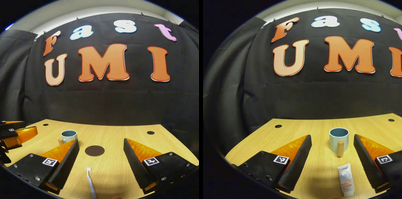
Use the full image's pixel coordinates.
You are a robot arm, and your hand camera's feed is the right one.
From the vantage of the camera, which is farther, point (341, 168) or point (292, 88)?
point (292, 88)

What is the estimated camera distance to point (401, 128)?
0.22m

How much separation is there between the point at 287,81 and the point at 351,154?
2.063ft

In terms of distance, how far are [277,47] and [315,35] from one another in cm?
32.0

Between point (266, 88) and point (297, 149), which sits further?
point (266, 88)

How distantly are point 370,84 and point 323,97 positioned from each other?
0.36 m

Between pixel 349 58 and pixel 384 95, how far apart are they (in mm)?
411

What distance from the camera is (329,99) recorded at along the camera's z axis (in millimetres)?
593

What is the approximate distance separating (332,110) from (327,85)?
0.679 feet

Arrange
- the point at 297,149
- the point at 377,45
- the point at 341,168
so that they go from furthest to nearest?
the point at 377,45, the point at 341,168, the point at 297,149

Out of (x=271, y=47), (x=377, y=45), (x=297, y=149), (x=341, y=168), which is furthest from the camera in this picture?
(x=271, y=47)

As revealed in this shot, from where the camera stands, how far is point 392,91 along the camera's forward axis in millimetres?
409

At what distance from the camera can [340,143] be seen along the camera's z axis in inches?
8.34

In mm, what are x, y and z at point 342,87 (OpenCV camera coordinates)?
(267, -100, 545)

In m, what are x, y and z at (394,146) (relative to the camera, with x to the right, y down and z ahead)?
(0.321, 0.213, 0.145)

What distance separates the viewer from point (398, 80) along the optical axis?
370 millimetres

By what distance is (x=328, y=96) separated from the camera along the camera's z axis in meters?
0.59

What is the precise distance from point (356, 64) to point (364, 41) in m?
0.25

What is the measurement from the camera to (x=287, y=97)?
68.0 cm

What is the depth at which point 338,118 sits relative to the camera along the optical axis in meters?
0.60

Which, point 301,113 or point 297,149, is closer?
point 297,149

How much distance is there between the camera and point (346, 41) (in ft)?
1.46

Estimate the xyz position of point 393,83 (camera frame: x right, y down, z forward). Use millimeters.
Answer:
(669, -158, 397)
